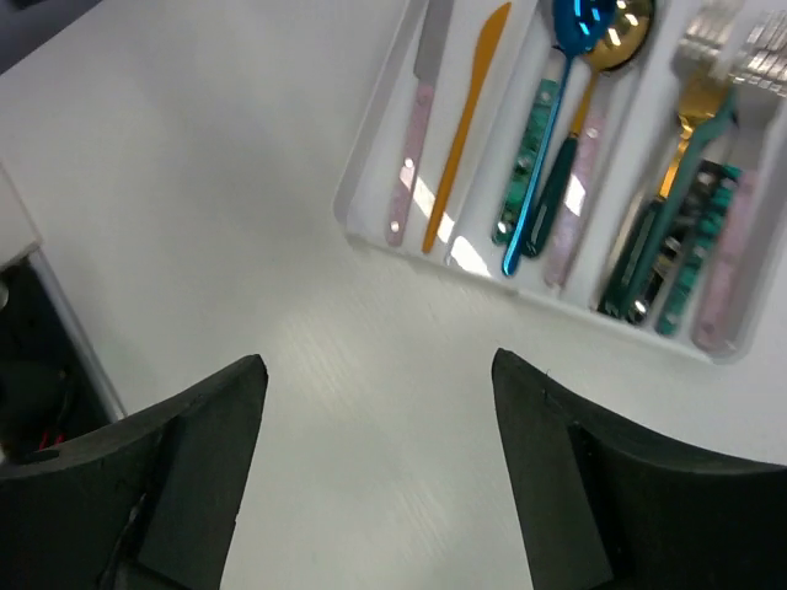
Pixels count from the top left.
<question>Switching this landscape shot to portrait by rotating it 90 degrees to the left, is the blue spoon located at (583,21) below or above the pink-handled knife located at (431,60)?
A) above B) below</question>
<answer>A</answer>
<question>When pixel columns are numbered from the left, which object has the smaller column index, the blue spoon located at (583,21) or the pink-handled knife located at (431,60)?
A) the blue spoon B) the pink-handled knife</question>
<answer>B</answer>
